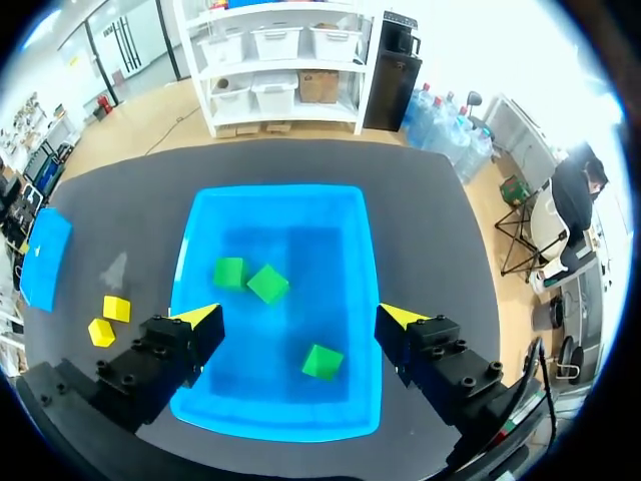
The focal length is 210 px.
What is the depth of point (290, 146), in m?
0.333
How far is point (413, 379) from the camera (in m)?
0.067
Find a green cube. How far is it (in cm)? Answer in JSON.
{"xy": [270, 286], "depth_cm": 19.5}
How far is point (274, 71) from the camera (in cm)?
118.9
